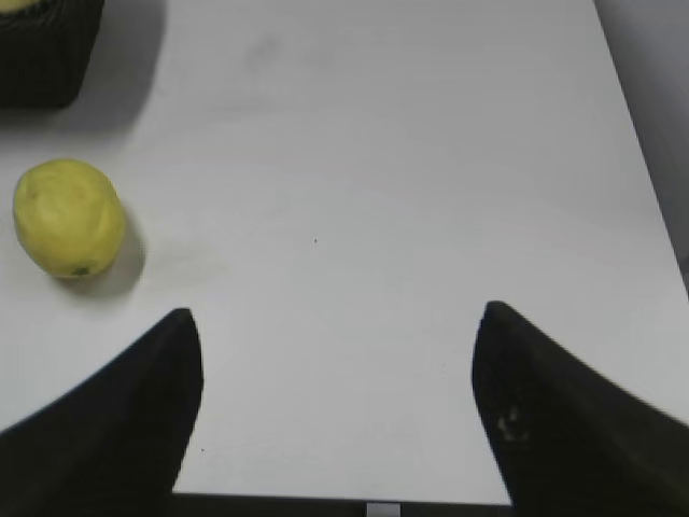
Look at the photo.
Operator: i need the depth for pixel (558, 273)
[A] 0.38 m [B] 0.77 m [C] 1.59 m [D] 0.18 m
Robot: A
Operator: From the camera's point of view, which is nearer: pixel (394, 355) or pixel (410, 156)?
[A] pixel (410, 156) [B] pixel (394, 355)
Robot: B
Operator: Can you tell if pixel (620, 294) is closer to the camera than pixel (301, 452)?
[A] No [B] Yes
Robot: A
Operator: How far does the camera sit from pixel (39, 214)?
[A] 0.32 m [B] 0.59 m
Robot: A
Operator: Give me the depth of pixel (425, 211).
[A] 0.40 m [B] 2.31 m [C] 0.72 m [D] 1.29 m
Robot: A
